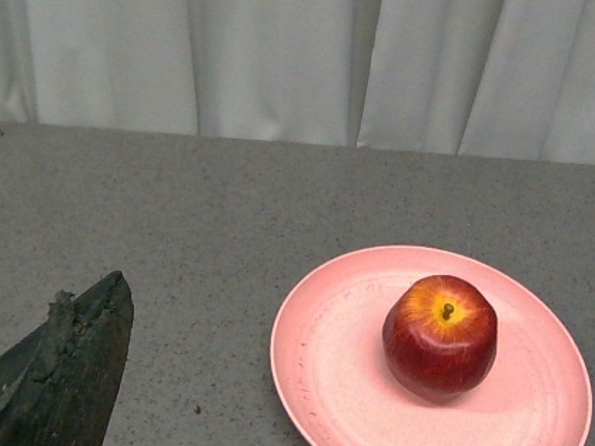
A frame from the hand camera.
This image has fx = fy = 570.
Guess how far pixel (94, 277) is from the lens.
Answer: The camera is 50.8 centimeters from pixel (94, 277).
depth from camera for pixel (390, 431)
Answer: Roughly 39.2 centimeters from the viewpoint.
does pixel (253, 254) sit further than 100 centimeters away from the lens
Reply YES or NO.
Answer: NO
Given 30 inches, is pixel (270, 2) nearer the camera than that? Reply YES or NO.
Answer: YES
